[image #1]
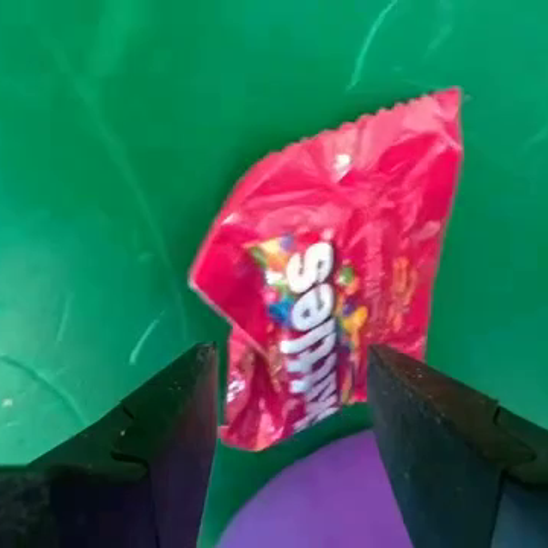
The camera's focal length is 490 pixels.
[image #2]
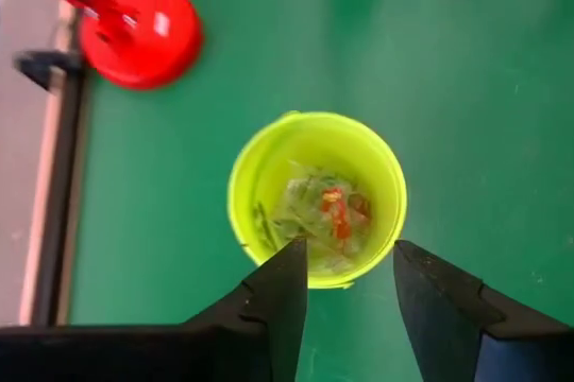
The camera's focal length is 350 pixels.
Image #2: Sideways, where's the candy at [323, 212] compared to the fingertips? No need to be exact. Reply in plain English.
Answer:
It's 8 mm to the left.
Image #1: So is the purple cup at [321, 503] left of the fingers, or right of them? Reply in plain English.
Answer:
For the purple cup at [321, 503], it's right.
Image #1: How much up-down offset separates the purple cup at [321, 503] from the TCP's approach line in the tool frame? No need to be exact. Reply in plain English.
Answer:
Target offset 51 mm down.
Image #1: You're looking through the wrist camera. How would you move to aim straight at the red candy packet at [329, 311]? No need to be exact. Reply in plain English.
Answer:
It needs 7 mm to the right and 13 mm up.
